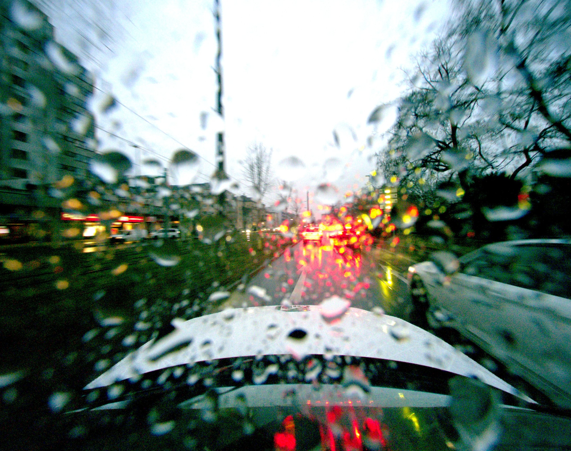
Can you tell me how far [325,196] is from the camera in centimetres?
6852

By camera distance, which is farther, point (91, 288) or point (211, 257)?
point (211, 257)

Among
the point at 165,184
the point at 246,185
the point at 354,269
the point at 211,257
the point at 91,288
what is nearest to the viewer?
the point at 91,288

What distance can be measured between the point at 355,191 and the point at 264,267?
18.9m

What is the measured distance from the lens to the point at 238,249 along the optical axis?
13.8 m

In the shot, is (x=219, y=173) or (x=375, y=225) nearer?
(x=219, y=173)

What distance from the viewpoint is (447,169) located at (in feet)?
55.4

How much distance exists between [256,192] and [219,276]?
780cm

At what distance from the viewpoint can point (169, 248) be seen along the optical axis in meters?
16.1

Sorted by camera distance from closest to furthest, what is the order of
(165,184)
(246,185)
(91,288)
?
(91,288) < (246,185) < (165,184)

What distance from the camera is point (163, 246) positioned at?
17537 mm

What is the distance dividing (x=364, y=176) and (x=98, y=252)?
23829 mm

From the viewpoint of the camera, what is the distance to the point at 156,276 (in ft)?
21.1

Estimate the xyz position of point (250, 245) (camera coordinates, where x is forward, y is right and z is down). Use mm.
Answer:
(16622, -3016, 1639)

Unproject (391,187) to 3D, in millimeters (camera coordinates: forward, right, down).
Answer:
(22755, 10864, -3804)

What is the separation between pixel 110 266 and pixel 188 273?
400 centimetres

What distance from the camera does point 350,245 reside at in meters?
15.4

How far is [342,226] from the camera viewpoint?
16.2 meters

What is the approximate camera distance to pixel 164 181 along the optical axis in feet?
68.6

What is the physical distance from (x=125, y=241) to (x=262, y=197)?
28.7 metres

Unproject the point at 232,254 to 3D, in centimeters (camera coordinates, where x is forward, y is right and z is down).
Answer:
(1098, -290, 156)

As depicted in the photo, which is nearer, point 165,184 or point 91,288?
point 91,288

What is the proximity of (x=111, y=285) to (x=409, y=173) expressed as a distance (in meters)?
22.4
